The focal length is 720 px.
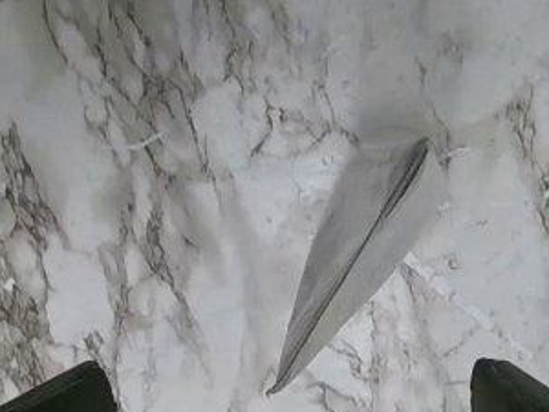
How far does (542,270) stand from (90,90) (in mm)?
250

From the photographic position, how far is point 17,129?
1.320ft

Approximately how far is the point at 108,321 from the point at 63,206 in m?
0.069

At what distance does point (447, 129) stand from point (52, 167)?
0.211 meters

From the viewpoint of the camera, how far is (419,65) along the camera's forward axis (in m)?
0.350

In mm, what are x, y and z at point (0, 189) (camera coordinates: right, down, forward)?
(-151, -8, 411)

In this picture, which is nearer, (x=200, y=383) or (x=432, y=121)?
(x=432, y=121)

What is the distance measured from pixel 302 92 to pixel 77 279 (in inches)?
6.48

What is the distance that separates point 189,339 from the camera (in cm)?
40.2

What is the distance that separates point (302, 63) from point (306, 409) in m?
0.186

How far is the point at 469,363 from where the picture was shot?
1.208 feet

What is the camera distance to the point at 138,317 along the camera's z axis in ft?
1.332

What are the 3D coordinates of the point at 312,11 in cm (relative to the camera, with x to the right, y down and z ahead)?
(1.9, -9.2, 35.7)

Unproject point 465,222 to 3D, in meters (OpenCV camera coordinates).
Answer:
(0.096, 0.009, 0.357)

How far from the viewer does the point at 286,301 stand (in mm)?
385

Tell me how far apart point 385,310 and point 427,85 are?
0.381 feet

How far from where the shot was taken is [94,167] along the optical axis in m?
0.396

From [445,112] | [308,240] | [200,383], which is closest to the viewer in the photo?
[445,112]

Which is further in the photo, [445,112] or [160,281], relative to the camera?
[160,281]

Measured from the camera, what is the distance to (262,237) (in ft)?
1.253

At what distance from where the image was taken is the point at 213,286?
1.289ft

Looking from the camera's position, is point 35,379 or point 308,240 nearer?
point 308,240

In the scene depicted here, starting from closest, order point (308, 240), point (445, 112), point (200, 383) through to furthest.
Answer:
point (445, 112) → point (308, 240) → point (200, 383)
